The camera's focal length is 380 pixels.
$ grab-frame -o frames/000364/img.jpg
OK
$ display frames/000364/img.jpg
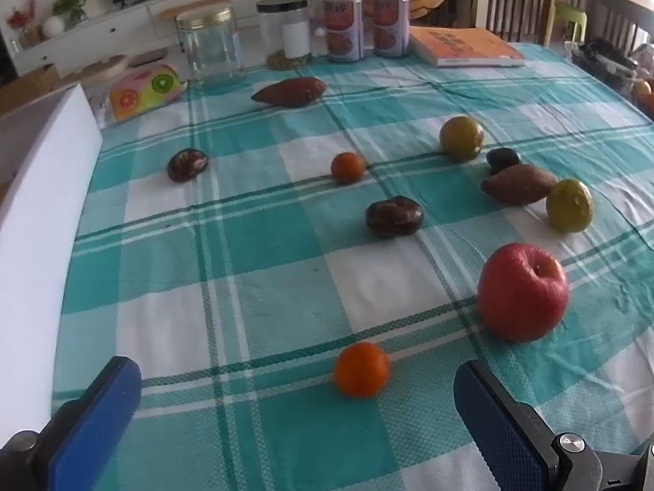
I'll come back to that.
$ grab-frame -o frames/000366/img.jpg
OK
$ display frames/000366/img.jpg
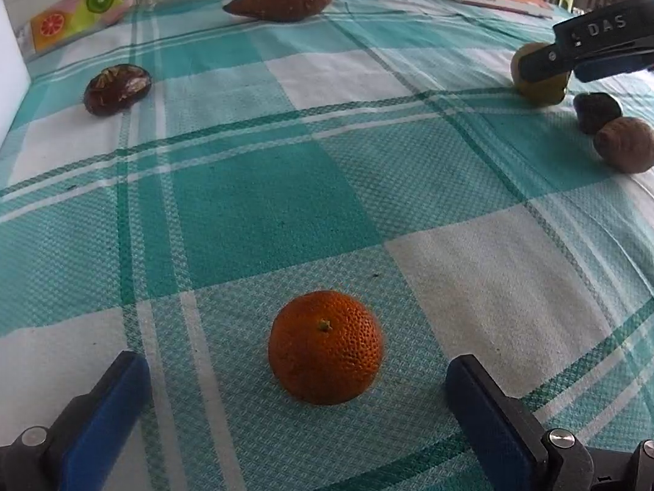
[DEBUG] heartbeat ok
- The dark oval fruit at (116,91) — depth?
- 200 mm
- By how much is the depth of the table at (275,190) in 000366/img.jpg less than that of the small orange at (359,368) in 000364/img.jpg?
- 53 mm
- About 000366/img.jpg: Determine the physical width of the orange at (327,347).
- 32 mm
